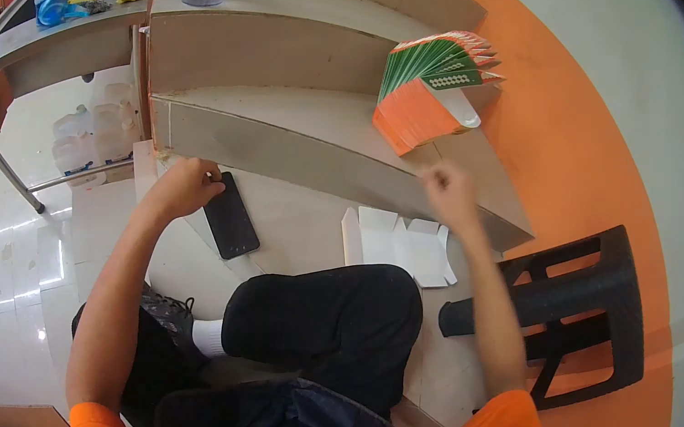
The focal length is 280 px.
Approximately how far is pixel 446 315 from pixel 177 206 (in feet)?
2.012

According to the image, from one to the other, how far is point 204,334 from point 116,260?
0.266 meters

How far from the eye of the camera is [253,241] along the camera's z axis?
1.527 ft

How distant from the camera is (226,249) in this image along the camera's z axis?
447 mm

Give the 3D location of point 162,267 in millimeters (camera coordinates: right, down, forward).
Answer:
(-390, 112, 516)

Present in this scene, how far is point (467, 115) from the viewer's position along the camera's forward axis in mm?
499

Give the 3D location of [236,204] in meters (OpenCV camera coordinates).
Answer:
(-0.189, -0.019, 0.484)

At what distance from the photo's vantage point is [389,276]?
0.412m

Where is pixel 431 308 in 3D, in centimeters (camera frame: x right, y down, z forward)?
(21.4, 21.8, 61.5)

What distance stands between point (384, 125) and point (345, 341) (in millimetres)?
395

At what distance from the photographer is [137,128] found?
0.805m

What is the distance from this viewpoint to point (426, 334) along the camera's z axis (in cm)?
58.1

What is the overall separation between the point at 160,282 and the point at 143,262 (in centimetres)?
33.4

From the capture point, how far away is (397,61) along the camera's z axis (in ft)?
1.455

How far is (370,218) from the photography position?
2.048 feet

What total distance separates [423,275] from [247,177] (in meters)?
0.451

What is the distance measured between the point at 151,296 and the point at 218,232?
0.191 m

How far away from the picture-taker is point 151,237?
245 millimetres
